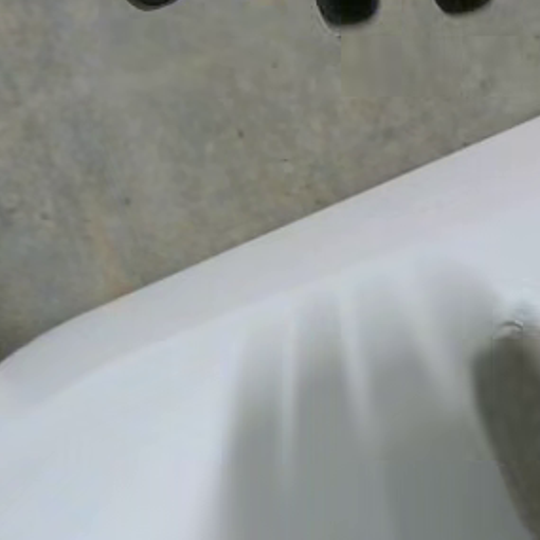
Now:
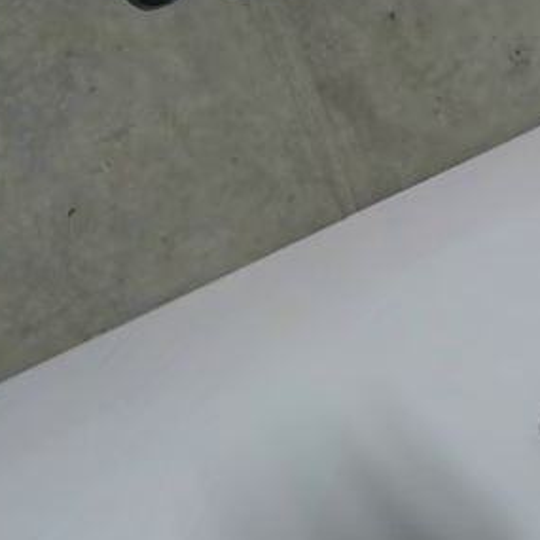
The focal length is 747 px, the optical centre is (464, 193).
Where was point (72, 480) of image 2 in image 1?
[532, 257]
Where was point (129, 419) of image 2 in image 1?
out of view
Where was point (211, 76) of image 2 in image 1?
out of view
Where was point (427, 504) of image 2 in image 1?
out of view
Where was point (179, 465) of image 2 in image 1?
out of view
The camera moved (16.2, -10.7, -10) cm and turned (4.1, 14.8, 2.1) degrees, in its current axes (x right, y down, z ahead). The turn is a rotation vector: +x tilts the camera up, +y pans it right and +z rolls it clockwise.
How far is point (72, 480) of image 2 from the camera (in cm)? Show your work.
In image 1: (532, 257)
Lens distortion: small
Without the rotation = (532, 257) rotated by (-4.1, -14.8, -2.1) degrees = (341, 313)
Parallax in x = 341 − 72 = 269 px
Pixels from centre = 341 − 464 = -123 px
Depth = (focal length × move right − pixels from centre × move ahead) / parallax = (747 × 16.2 − (-123) × (-10)) / 269 = (12101.4 − 1230) / 269 = 10871.4 / 269 = 40.4 cm
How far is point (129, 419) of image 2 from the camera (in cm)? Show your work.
In image 1: out of view, so can't triangulate
Depth ≈ 44.4 cm
